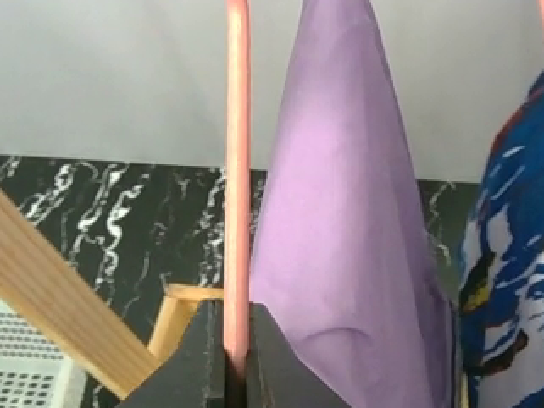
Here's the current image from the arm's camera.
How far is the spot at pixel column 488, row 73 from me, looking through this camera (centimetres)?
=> 61.6 cm
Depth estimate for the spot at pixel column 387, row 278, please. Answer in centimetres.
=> 20.9 cm
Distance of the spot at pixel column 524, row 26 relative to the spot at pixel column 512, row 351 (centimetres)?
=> 32.2 cm
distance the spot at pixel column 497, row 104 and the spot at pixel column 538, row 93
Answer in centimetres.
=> 31.8 cm
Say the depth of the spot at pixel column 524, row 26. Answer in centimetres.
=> 56.2 cm
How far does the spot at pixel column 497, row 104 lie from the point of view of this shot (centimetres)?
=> 64.6 cm
